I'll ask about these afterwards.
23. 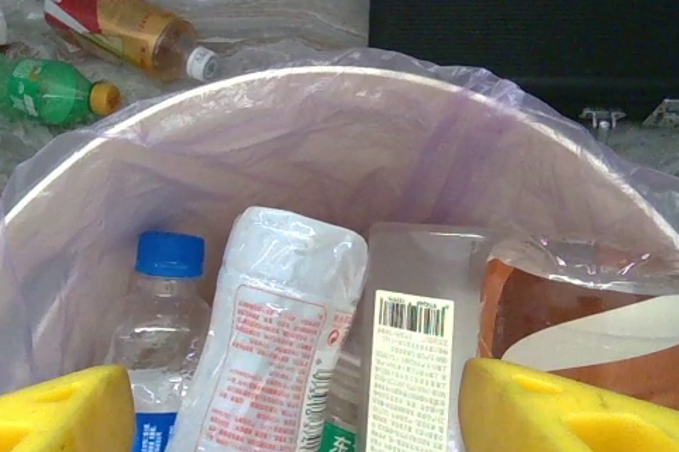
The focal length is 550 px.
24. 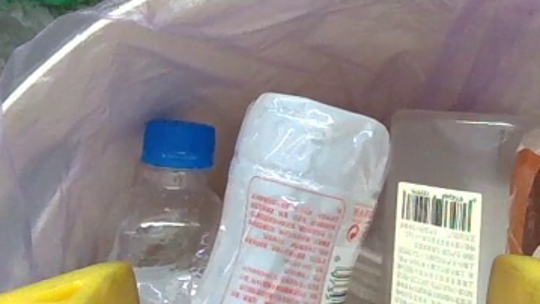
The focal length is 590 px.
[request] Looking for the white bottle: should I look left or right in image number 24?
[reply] left
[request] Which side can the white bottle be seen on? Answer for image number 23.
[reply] left
